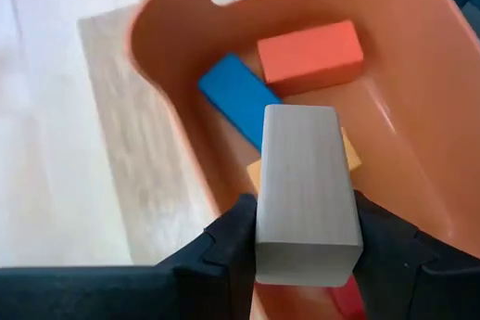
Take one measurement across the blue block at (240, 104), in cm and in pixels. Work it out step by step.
Actual size ≈ 3.1 cm
Edges: (226, 118), (263, 82)
Size in pixels = √((263 − 226)² + (118 − 82)²) = 52 px
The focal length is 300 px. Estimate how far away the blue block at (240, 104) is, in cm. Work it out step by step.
Depth = focal length × actual size ÷ size in pixels = 300 × 3.1 ÷ 52 = 17.9 cm
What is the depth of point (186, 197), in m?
0.200
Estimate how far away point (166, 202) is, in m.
0.199
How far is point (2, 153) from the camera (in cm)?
20.5
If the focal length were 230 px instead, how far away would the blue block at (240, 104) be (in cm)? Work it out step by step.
Depth = focal length × actual size ÷ size in pixels = 230 × 3.1 ÷ 52 = 13.7 cm
